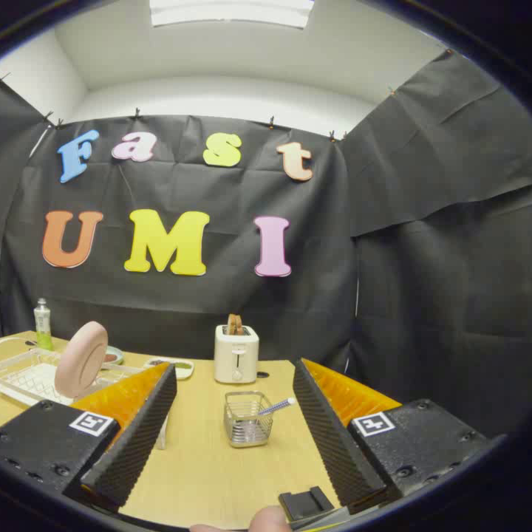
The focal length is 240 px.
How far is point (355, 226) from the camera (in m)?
0.98
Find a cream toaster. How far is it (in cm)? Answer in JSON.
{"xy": [236, 355], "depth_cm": 59.8}
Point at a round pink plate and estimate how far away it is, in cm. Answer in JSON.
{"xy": [81, 360], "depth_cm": 32.9}
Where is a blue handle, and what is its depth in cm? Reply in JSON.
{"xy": [276, 406], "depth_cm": 29.6}
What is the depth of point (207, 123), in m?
0.97
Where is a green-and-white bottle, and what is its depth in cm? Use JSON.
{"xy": [43, 323], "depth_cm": 57.4}
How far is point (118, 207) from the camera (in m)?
0.88
